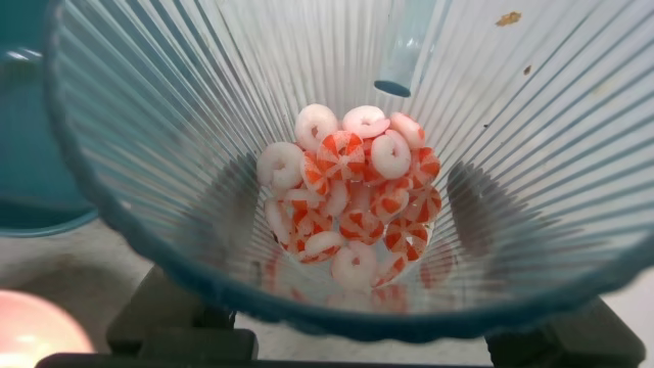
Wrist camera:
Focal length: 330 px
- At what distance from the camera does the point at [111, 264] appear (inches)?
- roughly 11.8 in
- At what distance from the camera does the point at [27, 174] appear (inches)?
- roughly 11.4 in
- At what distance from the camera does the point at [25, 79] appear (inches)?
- roughly 12.4 in
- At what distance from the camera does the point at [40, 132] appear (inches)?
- roughly 12.0 in
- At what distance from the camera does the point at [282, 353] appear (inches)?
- roughly 12.8 in
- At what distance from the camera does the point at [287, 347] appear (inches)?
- roughly 13.0 in
